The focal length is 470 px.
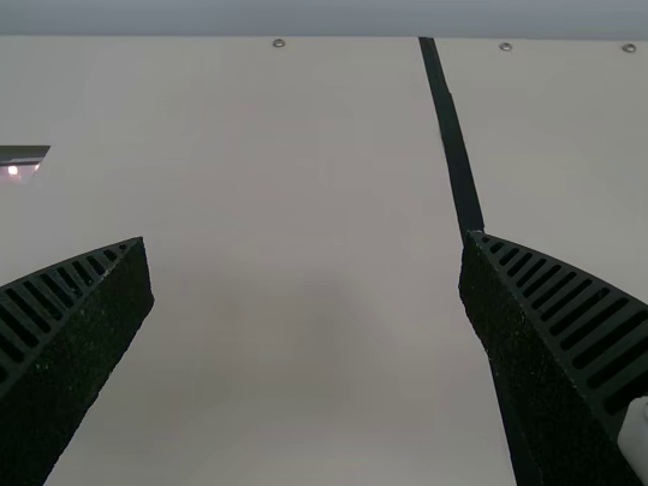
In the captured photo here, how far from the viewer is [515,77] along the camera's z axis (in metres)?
0.491

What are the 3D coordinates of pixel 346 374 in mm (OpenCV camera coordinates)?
(14, 80, 286)

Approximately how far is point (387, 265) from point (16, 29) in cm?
57.2

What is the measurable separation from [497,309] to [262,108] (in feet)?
1.296

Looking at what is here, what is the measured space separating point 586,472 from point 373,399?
0.710 ft

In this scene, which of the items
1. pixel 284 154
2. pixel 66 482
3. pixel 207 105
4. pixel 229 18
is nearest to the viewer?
pixel 66 482

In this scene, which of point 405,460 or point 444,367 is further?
point 444,367

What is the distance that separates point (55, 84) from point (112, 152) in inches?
5.49

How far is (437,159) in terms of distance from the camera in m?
0.409

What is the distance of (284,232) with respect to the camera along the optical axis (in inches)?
14.09

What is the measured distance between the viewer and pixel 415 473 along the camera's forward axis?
0.823 ft

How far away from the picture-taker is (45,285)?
3.63 inches

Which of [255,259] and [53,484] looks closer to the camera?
[53,484]

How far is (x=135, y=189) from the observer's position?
15.32 inches

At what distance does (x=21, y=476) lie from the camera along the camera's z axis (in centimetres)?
7.5

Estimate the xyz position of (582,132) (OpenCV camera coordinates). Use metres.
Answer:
(0.240, -0.102, 0.432)

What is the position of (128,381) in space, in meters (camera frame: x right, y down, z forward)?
(-0.118, 0.084, 0.284)

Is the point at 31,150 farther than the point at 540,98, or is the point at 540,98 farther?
the point at 540,98

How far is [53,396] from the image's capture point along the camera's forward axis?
8.2 cm

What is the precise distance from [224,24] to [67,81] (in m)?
0.199

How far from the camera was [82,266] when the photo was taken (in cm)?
10.0

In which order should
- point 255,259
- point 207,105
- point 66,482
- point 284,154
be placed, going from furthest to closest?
point 207,105
point 284,154
point 255,259
point 66,482

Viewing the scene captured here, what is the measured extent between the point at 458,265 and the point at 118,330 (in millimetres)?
269
